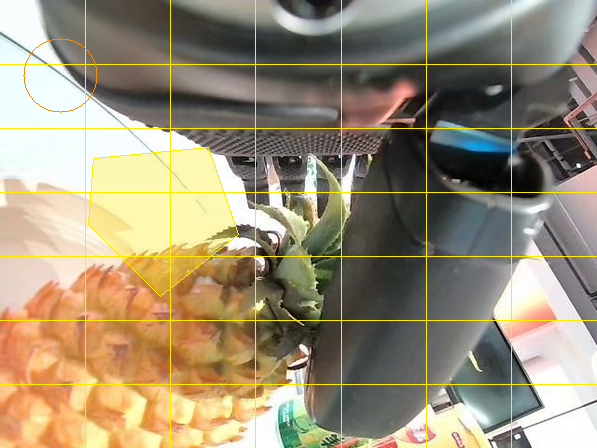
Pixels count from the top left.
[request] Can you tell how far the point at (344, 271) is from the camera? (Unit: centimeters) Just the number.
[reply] 6.9
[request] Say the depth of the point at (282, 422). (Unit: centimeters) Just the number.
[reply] 33.6
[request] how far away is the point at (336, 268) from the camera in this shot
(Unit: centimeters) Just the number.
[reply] 7.4
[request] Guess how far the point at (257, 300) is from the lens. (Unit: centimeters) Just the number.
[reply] 9.0
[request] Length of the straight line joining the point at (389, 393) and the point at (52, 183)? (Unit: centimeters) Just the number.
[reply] 20.3
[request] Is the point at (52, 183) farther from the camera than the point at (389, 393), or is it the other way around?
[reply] point at (52, 183)
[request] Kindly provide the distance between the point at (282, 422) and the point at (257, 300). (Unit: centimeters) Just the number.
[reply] 31.7
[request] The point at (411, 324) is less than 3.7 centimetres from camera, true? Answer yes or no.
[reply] no
